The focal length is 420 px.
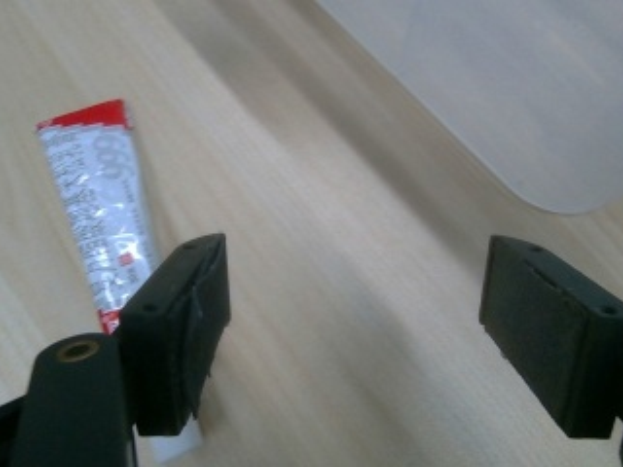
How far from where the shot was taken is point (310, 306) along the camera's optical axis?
0.146 m

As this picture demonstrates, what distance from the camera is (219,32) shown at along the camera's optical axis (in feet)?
0.592

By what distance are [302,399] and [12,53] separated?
7.09 inches

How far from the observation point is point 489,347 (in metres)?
0.143

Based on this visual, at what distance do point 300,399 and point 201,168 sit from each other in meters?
0.090

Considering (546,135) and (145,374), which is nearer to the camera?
(145,374)

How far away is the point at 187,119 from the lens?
167mm

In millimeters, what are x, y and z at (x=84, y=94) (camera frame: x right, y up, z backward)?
(-91, 56, -170)

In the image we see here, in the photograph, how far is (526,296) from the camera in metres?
0.083

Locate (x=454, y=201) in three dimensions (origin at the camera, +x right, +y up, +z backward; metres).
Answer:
(0.054, 0.012, -0.160)

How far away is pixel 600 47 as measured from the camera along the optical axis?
0.185 meters

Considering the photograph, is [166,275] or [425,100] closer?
[166,275]

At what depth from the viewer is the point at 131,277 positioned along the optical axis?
13.0 centimetres

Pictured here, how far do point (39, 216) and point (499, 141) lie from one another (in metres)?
0.177

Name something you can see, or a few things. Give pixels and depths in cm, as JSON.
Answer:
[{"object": "tube", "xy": [96, 209], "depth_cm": 13.7}]

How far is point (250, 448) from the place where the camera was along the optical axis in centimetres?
13.1

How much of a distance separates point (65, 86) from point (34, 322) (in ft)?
0.307

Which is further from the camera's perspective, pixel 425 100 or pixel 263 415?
pixel 425 100
